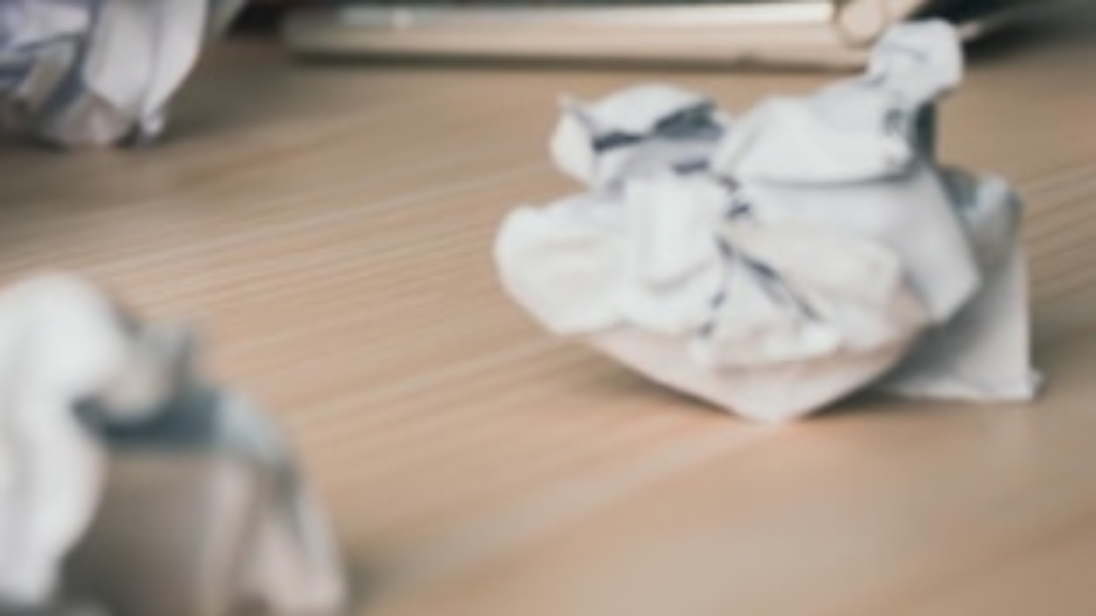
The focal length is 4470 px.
- The spot at x=796, y=8 further away than the white crumpled paper at x=782, y=239?
1. Yes 2. No
- 1
- Taking 50 cm as the threshold, is the spot at x=765, y=33 beyond it from the camera?
1. Yes 2. No
- 1
- depth of the spot at x=905, y=239
1. 26 cm 2. 13 cm 3. 7 cm 4. 52 cm
- 4
- What's the spatial distance between the white crumpled paper at x=782, y=239 and the spot at x=127, y=369?
1. 21 cm 2. 36 cm 3. 12 cm
- 3
